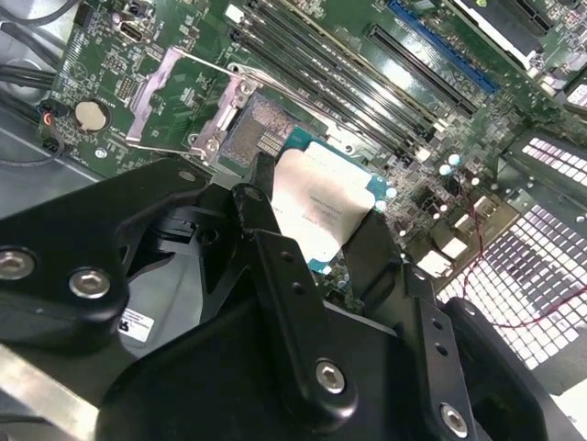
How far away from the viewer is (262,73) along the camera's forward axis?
0.239 metres

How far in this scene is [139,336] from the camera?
0.629ft

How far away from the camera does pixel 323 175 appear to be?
0.143 m

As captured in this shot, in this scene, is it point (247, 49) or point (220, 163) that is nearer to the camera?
point (247, 49)

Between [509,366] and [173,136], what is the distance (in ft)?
0.784

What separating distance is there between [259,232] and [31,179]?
0.213 metres

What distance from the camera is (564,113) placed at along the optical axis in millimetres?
184

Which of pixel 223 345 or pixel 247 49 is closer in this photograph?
pixel 223 345

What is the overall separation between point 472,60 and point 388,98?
0.181 ft

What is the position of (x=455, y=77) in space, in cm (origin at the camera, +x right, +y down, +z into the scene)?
(11.0, -9.5, 24.3)

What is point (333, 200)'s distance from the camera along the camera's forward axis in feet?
0.483

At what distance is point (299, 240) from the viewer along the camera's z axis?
155 mm

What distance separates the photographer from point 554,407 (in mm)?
85

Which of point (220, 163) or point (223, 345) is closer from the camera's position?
point (223, 345)

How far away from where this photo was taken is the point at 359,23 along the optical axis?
0.226 m

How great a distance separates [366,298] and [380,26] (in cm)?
18.1

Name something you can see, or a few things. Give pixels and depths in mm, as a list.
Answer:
- cpu [321,207]: 148 mm

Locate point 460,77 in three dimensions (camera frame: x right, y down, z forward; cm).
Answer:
(11.4, -9.5, 24.2)
